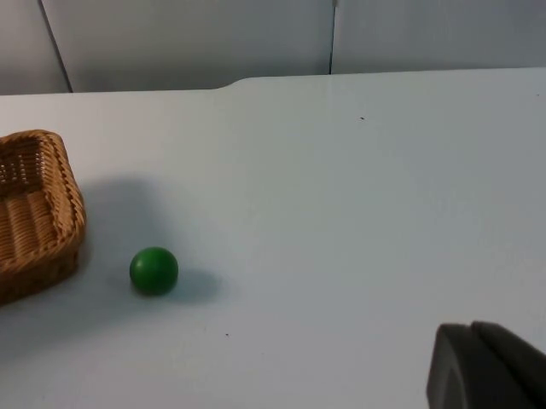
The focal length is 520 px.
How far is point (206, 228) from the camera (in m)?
0.545
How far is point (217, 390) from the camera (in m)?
0.413
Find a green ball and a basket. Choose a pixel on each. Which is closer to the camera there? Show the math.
Green ball: at (154, 266), depth ~ 46.6 cm
Basket: at (43, 212), depth ~ 55.0 cm
Depths: 46.6 < 55.0
Closer: green ball
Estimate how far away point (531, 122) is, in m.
0.662
